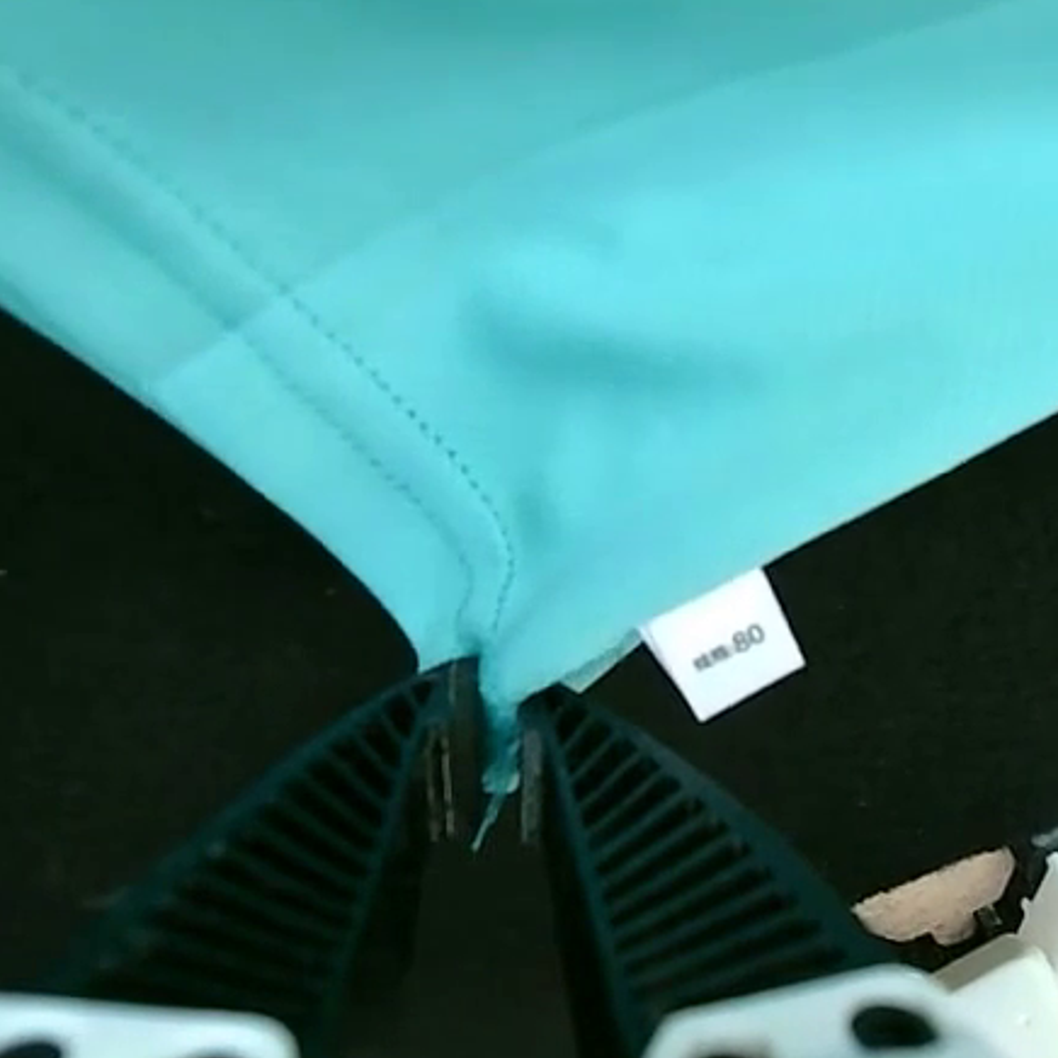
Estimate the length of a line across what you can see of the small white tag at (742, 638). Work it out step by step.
Physical size ≈ 2.0 cm
Opposite edges: (670, 676), (784, 617)
Apparent size = √((784 - 670)² + (676 - 617)²) = 128 px
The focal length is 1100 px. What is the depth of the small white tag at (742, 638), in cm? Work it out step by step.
Depth = focal length · physical size / apparent size = 1100 · 2.0 / 128 = 17.2 cm
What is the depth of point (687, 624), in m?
0.171
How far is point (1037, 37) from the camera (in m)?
0.138
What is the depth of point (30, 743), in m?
0.168
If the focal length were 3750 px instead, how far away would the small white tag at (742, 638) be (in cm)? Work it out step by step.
Depth = focal length · physical size / apparent size = 3750 · 2.0 / 128 = 58.6 cm
